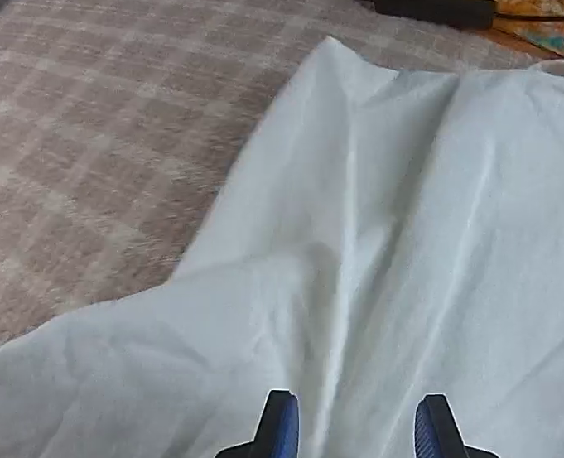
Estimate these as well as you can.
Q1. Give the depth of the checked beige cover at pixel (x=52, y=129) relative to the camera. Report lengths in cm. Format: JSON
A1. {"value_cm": 25.8}

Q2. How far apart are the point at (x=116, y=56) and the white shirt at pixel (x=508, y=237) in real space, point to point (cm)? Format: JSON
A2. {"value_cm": 23.7}

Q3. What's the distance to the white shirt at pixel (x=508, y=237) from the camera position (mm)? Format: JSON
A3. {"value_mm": 180}

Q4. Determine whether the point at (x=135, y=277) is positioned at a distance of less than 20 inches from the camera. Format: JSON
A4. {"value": true}

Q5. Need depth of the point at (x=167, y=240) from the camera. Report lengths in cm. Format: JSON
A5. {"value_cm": 20.9}

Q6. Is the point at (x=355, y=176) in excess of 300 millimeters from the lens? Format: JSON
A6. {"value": false}

